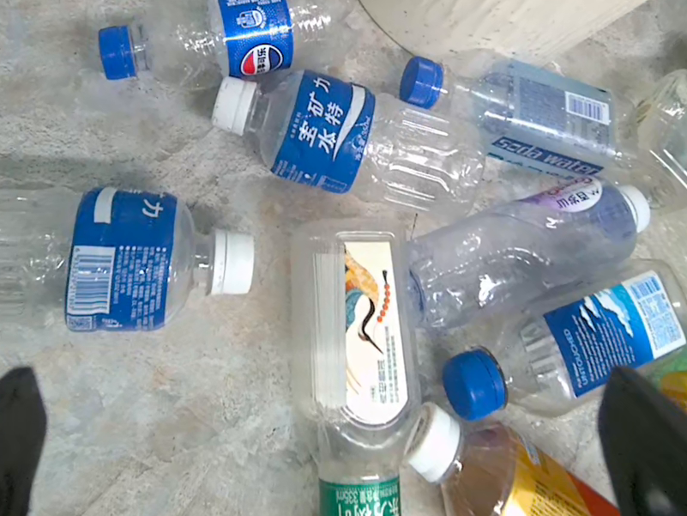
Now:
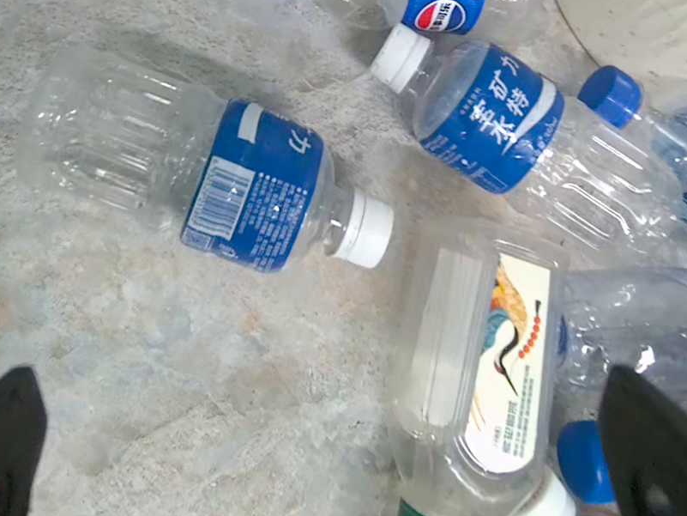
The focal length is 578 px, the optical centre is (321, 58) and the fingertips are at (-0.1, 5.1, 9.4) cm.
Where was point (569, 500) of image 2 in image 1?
[453, 423]
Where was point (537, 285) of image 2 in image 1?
[380, 258]
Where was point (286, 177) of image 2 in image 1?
[144, 242]
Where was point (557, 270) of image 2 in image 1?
[397, 240]
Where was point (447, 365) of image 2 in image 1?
[324, 351]
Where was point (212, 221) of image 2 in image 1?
[87, 302]
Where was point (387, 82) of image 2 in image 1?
[230, 130]
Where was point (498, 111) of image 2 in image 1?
[320, 126]
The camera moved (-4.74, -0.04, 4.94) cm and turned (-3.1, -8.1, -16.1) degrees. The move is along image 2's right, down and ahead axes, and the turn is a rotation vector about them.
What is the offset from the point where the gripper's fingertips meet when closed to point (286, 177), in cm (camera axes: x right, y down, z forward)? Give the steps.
Match in image 1: (144, 242)
Lens distortion: small
Corrected for the turn = (144, 242) rotated by (3.1, 8.1, 16.1) degrees = (194, 160)
Disparity in x = 194 - 286 = -92 px
Pixels from centre = 194 - 321 = -127 px
Depth = (focal length * move right - pixels from centre * move ahead) / disparity = (578 * (-4.74) - (-127) * 4.94) / (-92) = (-2739.72 - (-627.38)) / (-92) = -2112.34 / (-92) = 23.0 cm
Right of the camera ~ -1.4 cm
Down from the camera ~ 4.4 cm
Offset = (right, down, depth) - fingertips = (-1.4, 4.4, 23.0) - (-0.1, 5.1, 9.4) = (-1.3, -0.7, 13.6) cm
Is that point where the fingertips would close? no
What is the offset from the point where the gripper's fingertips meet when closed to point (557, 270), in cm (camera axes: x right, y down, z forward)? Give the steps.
Match in image 1: (397, 240)
Lens distortion: small
Corrected for the turn = (397, 240) rotated by (3.1, 8.1, 16.1) degrees = (429, 236)
Disparity in x = 429 - 557 = -128 px
Pixels from centre = 429 - 321 = 108 px
Depth = (focal length * move right - pixels from centre * move ahead) / disparity = (578 * (-4.74) - 108 * 4.94) / (-128) = (-2739.72 - 533.52) / (-128) = -3273.24 / (-128) = 25.6 cm
Right of the camera ~ 10.5 cm
Down from the camera ~ 8.7 cm
Offset = (right, down, depth) - fingertips = (10.5, 8.7, 25.6) - (-0.1, 5.1, 9.4) = (10.6, 3.6, 16.2) cm
Is that point where the fingertips would close? no
